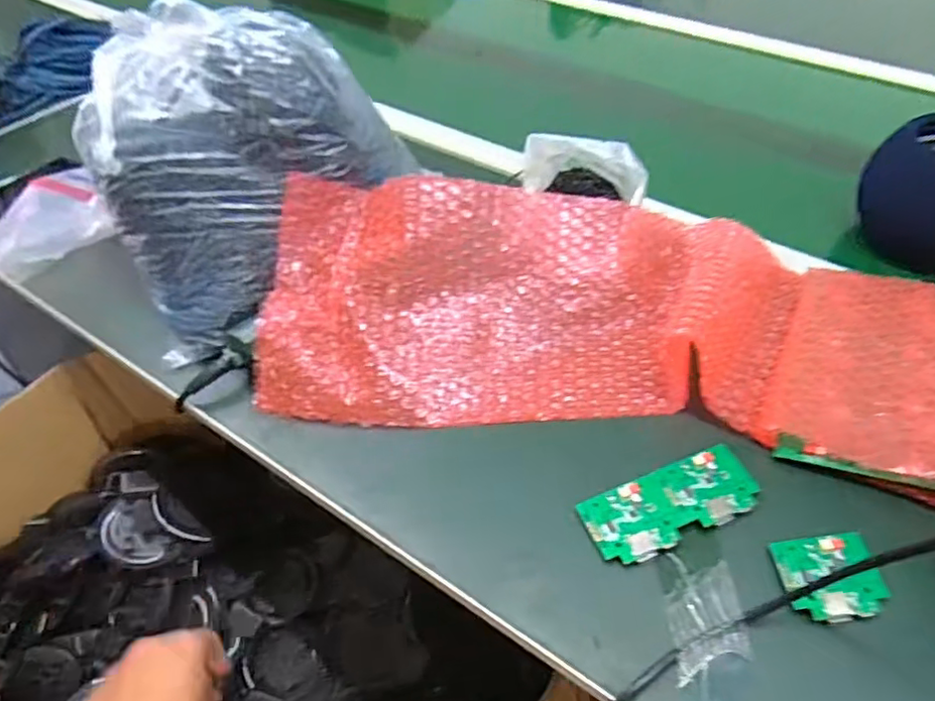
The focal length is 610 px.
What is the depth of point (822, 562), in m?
0.37
